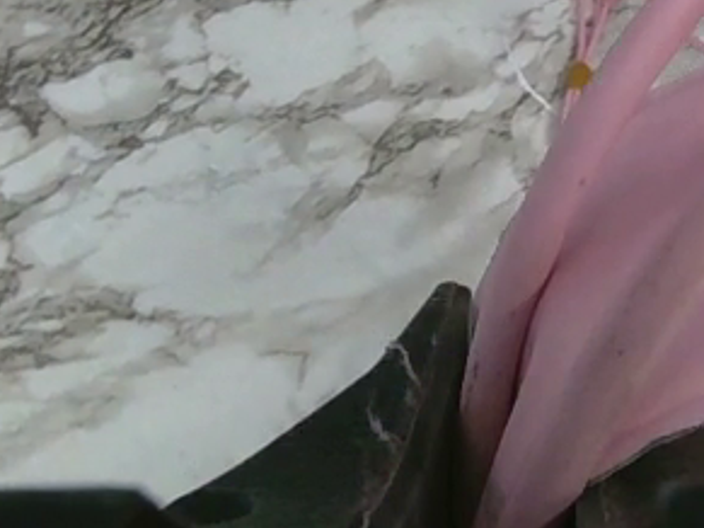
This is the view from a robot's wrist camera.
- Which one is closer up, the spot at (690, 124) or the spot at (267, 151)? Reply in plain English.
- Closer: the spot at (690, 124)
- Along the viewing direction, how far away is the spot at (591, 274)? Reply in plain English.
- It's 9.6 centimeters away.
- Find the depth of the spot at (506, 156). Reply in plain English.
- Estimated at 42.2 centimeters.
